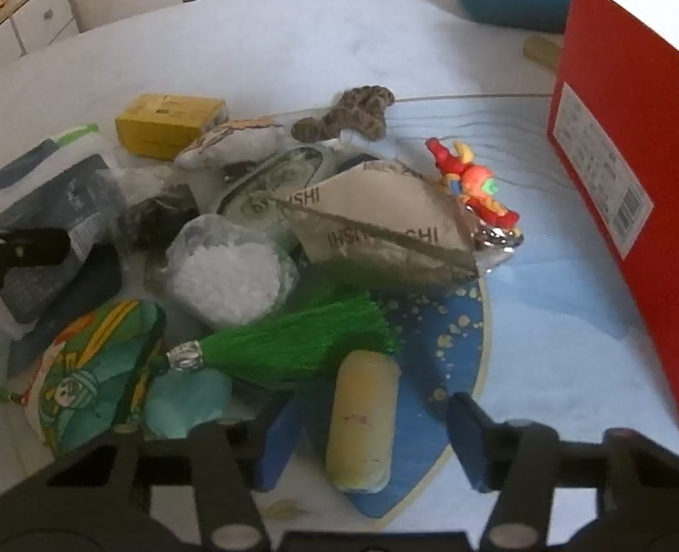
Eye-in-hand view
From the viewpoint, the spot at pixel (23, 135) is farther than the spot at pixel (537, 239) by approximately 5.1in.
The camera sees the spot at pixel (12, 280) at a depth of 7.4in.
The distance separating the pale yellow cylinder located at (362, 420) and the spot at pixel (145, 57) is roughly 16.0in.
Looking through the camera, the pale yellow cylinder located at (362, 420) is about 6.1in away.
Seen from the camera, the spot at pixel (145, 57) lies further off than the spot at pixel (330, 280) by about 8.2in.
